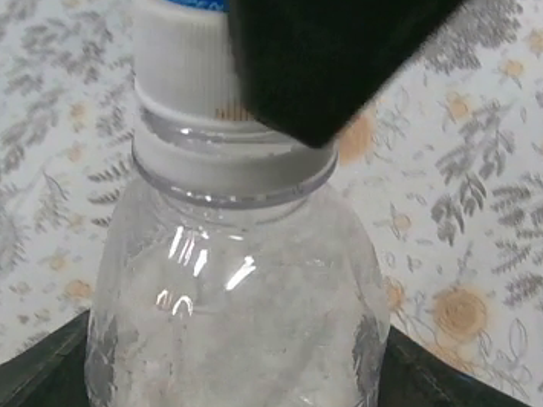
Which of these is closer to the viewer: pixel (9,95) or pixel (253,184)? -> Pixel (253,184)
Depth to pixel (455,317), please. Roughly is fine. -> 13 inches
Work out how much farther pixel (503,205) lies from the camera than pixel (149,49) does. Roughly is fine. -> 11 inches
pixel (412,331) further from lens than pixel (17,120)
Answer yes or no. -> No
